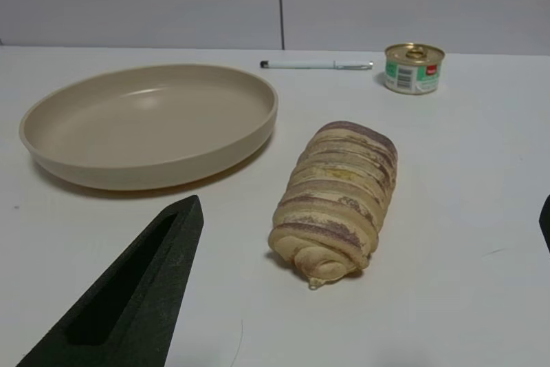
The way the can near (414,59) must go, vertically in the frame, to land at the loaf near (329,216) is down.
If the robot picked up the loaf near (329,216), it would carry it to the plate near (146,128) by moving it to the left in the frame.
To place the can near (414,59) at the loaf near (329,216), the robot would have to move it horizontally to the left in the image.
